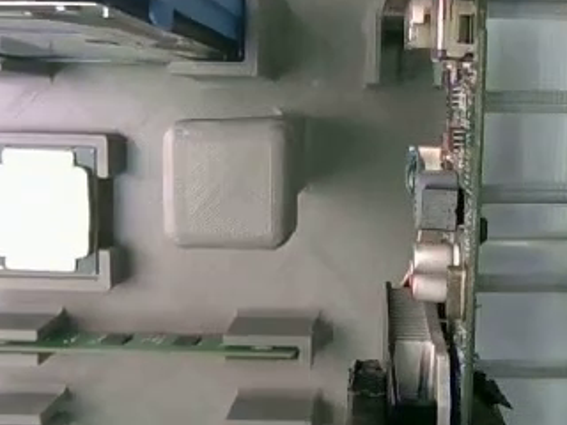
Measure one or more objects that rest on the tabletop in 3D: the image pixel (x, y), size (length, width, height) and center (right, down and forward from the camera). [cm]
- gray component tray: [302, 330]; [3.7, 1.5, 3.1]; [-0.2, 4.8, 30.1] cm

